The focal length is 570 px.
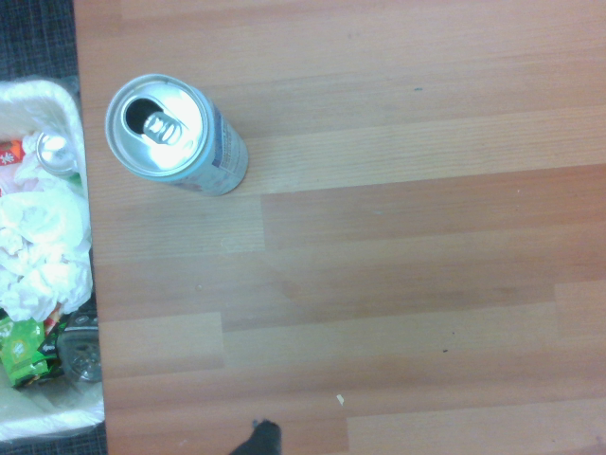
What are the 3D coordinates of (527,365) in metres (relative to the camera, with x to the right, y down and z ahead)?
(0.159, 0.097, 0.410)

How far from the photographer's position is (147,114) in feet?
0.93

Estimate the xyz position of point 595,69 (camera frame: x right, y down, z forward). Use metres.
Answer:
(0.210, -0.114, 0.416)

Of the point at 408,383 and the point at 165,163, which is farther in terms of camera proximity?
the point at 408,383

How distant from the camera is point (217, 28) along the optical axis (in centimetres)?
42.0

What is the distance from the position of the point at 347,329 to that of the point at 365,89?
174 mm

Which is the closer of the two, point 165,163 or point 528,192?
point 165,163

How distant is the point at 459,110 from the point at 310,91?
109mm

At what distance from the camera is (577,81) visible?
1.364 ft

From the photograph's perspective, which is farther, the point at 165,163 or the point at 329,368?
the point at 329,368

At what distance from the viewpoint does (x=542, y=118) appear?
415 mm

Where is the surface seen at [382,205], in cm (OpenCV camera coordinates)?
(5.7, -1.7, 41.4)

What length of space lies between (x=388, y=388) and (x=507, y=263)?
4.84 inches

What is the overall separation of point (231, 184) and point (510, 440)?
265 millimetres

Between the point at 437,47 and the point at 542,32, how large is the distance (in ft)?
0.25

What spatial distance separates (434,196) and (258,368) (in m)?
0.18

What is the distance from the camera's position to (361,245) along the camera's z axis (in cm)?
41.4

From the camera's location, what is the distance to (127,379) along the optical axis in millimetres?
413

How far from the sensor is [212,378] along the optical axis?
41.1 centimetres

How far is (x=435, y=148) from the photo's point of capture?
41.5 cm

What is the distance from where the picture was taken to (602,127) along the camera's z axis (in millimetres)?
414
